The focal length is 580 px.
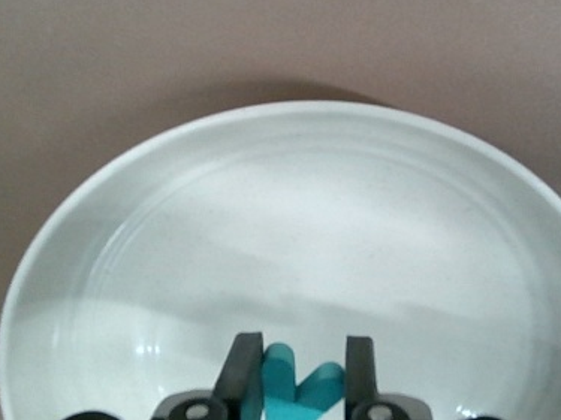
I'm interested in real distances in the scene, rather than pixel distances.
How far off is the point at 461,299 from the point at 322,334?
0.049 meters

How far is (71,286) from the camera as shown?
0.190m

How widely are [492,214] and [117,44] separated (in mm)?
125

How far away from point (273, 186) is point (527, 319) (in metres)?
0.097

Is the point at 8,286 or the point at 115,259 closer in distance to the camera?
the point at 115,259

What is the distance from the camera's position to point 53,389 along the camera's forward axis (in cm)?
20.6

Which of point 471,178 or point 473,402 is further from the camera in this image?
point 473,402

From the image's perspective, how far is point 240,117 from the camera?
0.153 m

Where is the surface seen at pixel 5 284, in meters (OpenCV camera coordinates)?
(-0.093, 0.025, 0.212)

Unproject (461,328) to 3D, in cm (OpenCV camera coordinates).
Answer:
(6.3, 4.1, 19.9)

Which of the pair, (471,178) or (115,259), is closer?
(471,178)

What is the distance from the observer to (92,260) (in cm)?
18.8

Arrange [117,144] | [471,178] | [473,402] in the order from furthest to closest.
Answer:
[473,402], [117,144], [471,178]

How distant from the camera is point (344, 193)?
0.180 meters

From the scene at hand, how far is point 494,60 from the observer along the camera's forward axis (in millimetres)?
166

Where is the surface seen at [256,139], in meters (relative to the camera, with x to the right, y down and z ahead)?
(-0.007, -0.020, 0.166)

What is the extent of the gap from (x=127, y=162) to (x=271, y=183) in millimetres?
43

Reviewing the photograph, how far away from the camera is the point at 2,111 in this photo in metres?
0.186

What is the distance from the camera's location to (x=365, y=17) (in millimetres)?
164

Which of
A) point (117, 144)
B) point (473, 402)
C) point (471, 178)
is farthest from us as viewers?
point (473, 402)

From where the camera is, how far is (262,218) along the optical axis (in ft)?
0.613

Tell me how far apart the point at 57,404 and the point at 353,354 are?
0.379ft
